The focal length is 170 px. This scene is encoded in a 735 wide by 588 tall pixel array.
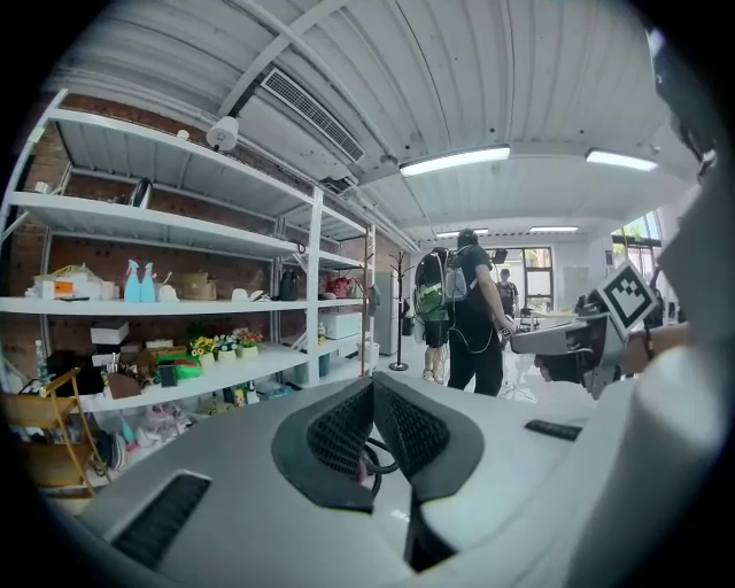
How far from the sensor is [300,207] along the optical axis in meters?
1.359

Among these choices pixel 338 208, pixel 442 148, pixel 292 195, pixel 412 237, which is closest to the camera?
pixel 292 195

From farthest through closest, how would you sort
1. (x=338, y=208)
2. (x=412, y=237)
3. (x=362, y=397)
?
(x=412, y=237) > (x=338, y=208) > (x=362, y=397)

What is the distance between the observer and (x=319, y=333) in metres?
1.520

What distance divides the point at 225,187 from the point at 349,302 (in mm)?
1467

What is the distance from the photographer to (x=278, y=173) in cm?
159.1

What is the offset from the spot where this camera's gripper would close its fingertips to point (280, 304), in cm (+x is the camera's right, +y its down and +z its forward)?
(-59.7, 2.3, 96.6)

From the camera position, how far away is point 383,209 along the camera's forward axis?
340.2cm

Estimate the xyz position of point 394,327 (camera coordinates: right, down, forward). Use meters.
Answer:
(0.429, 0.603, 2.974)

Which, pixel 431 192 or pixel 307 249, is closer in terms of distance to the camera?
pixel 307 249

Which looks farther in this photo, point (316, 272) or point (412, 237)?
point (412, 237)

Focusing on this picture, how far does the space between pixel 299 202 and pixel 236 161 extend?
61.4 centimetres

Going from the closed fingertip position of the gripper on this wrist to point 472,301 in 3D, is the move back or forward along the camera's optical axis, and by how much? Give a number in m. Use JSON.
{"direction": "forward", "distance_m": 0.929}

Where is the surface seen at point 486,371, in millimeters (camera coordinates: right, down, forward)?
(769, 518, 966)

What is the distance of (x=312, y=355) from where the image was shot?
4.334ft

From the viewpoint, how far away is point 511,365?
220.4 centimetres

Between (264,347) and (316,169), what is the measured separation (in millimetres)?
1976

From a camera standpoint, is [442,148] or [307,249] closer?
[307,249]

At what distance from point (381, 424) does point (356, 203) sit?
282.7cm

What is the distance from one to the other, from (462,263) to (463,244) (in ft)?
0.827

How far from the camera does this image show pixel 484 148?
1186 millimetres

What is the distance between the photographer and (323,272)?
89.36 inches

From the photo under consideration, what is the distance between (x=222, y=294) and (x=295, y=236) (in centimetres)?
101.0

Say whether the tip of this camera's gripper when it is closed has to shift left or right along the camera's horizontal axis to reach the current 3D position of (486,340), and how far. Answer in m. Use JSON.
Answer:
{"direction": "right", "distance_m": 0.748}

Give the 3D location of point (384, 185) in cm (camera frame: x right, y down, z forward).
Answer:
(23.3, -176.3, 256.3)

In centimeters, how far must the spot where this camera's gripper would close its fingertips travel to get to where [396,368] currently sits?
252.6

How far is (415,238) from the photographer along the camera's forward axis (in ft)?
16.295
